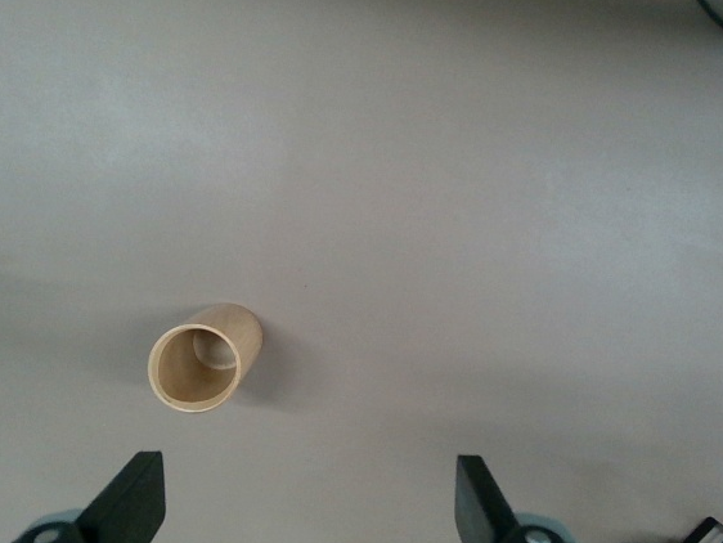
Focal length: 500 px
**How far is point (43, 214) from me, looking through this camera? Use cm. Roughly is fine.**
It's 54 cm away.

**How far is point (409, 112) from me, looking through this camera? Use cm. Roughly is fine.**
It's 54 cm away.

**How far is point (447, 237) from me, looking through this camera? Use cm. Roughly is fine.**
It's 55 cm away.

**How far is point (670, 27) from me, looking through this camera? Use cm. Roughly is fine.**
It's 54 cm away.

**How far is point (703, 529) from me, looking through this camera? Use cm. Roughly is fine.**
It's 59 cm away.

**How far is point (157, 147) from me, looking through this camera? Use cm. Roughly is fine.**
It's 53 cm away.

